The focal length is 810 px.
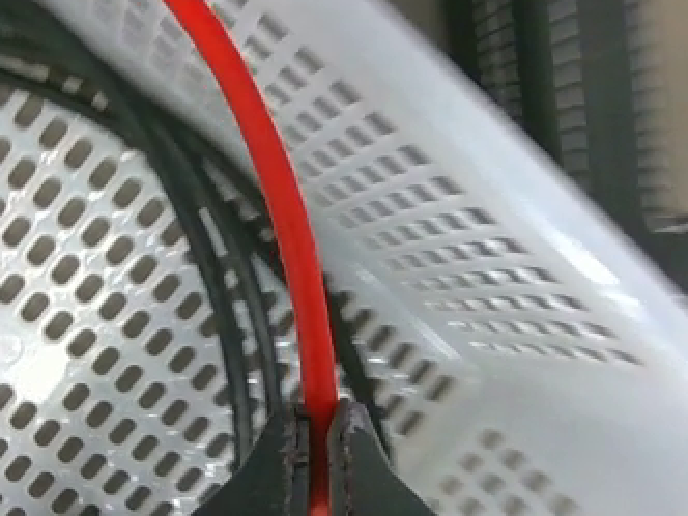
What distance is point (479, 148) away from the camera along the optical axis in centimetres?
17.3

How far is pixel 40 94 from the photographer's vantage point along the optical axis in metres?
0.244

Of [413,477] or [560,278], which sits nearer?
[560,278]

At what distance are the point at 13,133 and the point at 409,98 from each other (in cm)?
14.2

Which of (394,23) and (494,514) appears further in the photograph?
(494,514)

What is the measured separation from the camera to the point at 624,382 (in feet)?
0.670

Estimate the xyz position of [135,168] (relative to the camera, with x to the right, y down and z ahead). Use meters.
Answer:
(-0.066, -0.028, 0.258)

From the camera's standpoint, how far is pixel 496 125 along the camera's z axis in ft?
0.567

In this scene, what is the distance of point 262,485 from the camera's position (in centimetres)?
10.1

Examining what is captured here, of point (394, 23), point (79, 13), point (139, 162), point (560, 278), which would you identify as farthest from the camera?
point (139, 162)

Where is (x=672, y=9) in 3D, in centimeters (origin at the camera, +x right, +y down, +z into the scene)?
(8.5, -6.4, 21.6)

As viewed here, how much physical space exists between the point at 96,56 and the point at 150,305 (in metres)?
0.080

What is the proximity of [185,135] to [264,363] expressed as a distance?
7.4 centimetres

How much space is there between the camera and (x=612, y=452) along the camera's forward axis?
218 mm

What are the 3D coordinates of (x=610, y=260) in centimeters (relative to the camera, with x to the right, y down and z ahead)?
(5.8, 0.1, 17.8)

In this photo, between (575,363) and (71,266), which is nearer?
(575,363)

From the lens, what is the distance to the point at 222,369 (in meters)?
0.270

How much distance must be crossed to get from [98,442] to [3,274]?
63 mm

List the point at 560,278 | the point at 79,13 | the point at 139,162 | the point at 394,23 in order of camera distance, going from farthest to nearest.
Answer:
the point at 139,162 > the point at 79,13 > the point at 560,278 > the point at 394,23

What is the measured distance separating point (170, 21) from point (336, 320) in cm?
11.0

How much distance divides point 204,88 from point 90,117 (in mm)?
41

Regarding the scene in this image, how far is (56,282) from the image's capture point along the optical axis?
258 mm

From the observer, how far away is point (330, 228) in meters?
0.266
